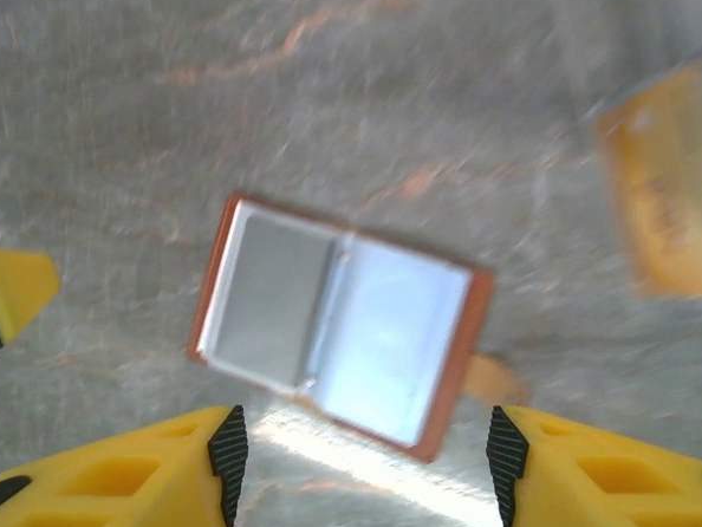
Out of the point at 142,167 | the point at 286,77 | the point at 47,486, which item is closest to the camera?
the point at 47,486

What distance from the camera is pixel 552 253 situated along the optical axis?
22.3 centimetres

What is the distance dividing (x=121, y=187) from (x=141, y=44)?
0.094 meters

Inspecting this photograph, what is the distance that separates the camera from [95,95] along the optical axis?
1.022 ft

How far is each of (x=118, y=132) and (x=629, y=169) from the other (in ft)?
0.986

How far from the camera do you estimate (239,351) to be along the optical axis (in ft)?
0.880

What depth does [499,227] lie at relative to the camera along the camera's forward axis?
9.09 inches

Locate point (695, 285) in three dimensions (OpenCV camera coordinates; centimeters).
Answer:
(13.6, 0.9, 17.7)

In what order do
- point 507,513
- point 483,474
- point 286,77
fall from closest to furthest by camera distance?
1. point 507,513
2. point 483,474
3. point 286,77

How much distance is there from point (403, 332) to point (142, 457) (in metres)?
0.178

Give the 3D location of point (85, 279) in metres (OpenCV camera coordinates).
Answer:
(-0.180, 0.011, 0.318)

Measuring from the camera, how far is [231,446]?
0.087 meters

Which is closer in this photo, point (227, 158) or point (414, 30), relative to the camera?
point (414, 30)

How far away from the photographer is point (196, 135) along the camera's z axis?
0.287m

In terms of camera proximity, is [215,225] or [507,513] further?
[215,225]

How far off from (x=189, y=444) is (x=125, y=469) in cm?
1.0

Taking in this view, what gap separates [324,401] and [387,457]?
4.6 centimetres

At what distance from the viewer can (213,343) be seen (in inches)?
10.86

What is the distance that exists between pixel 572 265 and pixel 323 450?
168 millimetres

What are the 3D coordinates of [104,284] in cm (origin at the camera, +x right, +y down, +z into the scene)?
(-16.5, 1.4, 31.3)

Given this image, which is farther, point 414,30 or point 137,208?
point 137,208

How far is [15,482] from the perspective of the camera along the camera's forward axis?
0.065m

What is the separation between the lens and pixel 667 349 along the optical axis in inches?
8.22
